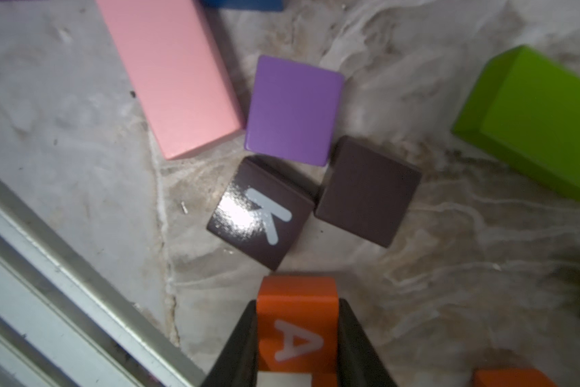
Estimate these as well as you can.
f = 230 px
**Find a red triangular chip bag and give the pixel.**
Can't see any red triangular chip bag

